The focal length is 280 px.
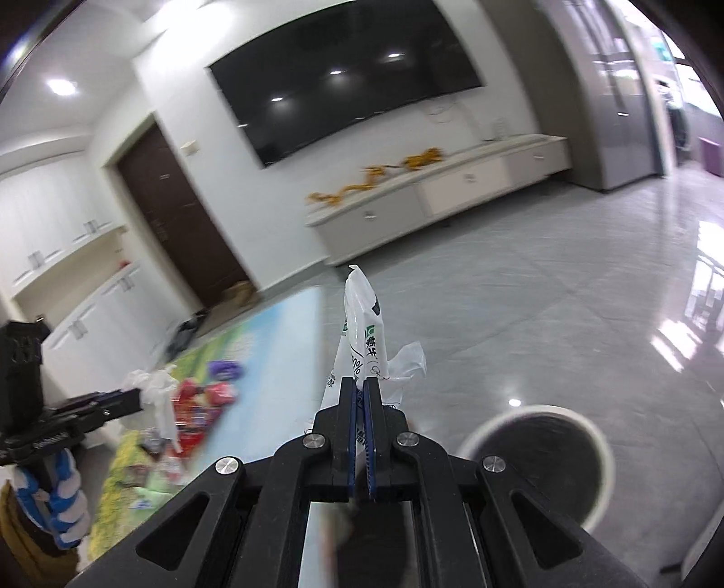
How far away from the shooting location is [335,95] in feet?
4.143

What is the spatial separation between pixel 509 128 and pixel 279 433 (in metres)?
2.221

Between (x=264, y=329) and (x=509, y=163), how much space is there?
5.527 feet

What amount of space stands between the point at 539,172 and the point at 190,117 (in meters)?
2.340

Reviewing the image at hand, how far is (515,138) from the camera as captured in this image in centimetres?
140.9

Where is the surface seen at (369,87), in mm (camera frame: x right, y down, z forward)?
(69, -1359, 1249)

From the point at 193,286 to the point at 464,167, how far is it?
8.778 ft

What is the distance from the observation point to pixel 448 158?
57.23 inches

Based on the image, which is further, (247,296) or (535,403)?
(247,296)

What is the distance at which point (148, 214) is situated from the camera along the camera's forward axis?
6.783ft

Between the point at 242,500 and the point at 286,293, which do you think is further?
the point at 286,293

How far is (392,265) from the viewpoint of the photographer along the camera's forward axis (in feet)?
5.129

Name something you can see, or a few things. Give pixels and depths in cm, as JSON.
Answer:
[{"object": "white bag", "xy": [362, 335], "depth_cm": 13.1}]

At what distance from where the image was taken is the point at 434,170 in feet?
4.475

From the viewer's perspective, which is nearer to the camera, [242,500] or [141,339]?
[242,500]

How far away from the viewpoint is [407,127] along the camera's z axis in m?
1.452

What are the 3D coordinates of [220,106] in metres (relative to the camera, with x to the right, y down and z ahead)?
(-0.879, -1.337, 1.243)

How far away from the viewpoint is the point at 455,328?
969mm
